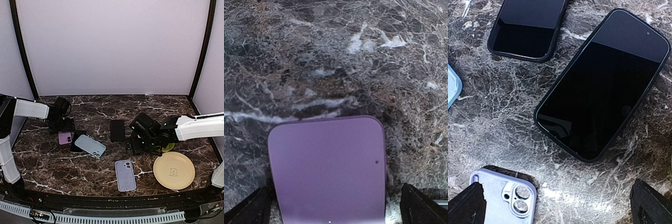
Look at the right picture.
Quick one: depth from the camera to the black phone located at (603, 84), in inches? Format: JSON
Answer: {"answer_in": 6.1}
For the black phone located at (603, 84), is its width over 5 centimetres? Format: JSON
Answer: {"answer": true}
